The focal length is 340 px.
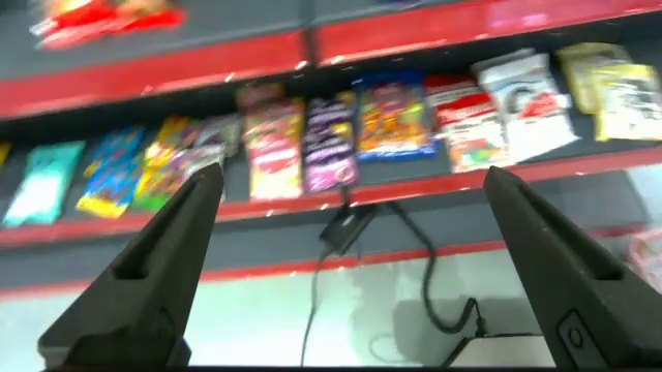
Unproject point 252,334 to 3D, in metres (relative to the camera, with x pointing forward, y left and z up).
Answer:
(1.112, 0.259, -0.462)

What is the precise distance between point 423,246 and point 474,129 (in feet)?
1.512

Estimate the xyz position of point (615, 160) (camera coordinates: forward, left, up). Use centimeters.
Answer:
(71.1, -60.1, 7.2)

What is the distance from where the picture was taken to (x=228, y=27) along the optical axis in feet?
1.300

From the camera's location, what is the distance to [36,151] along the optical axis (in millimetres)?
895

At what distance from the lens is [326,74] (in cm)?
82.3

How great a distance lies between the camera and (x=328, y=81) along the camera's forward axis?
841 mm

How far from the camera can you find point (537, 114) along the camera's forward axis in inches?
28.23

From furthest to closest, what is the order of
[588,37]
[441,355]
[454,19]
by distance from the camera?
[441,355]
[588,37]
[454,19]

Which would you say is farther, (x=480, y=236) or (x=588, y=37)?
(x=480, y=236)

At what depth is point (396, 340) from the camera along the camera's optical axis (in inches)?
41.56

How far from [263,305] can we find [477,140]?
0.838 m

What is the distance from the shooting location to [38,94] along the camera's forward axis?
427 millimetres

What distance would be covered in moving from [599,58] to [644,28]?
13.4 cm

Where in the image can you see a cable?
(430,271)

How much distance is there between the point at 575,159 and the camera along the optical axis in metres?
0.706

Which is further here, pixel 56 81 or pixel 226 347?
pixel 226 347

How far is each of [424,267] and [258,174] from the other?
639 mm
